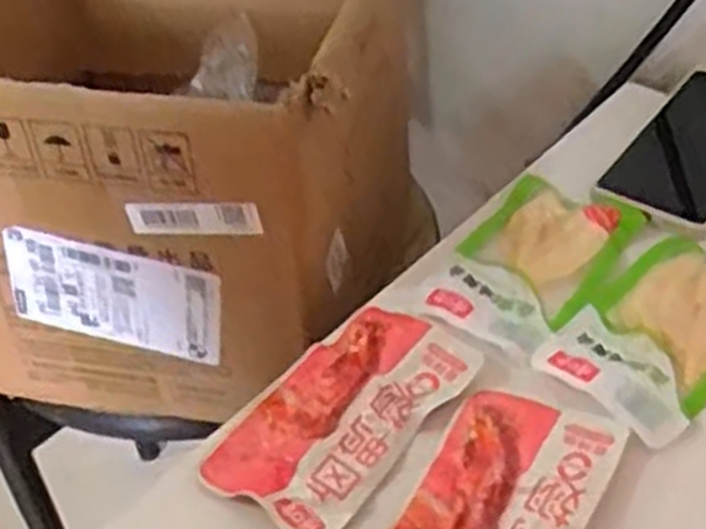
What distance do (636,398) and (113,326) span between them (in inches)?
12.00

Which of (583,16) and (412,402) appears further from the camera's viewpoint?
(583,16)

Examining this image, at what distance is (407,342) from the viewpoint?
19.42 inches

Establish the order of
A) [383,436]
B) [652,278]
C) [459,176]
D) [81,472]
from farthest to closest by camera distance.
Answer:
[459,176] → [81,472] → [652,278] → [383,436]

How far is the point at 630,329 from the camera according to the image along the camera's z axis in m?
0.493

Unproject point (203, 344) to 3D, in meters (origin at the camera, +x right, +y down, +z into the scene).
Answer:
(-0.087, 0.047, 0.576)

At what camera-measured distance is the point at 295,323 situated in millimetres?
560

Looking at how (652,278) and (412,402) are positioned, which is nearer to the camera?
(412,402)

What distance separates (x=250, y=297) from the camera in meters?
0.552

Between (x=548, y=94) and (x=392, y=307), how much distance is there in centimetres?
31.7

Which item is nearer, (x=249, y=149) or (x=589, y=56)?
(x=249, y=149)

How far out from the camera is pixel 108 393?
0.627 meters

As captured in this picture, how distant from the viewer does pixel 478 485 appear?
42.4 centimetres

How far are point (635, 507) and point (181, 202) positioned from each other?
0.267 metres

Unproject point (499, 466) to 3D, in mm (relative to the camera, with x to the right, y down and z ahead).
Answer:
(65, 90, 432)

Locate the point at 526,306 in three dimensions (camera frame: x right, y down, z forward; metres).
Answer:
(0.093, 0.022, 0.518)

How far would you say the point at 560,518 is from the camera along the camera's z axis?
412mm

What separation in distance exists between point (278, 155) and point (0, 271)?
19.8cm

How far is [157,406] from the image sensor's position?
2.049ft

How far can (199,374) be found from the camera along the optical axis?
1.949 ft

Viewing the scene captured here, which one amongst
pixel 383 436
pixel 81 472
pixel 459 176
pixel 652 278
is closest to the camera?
pixel 383 436

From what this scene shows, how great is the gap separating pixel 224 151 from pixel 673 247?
0.253m
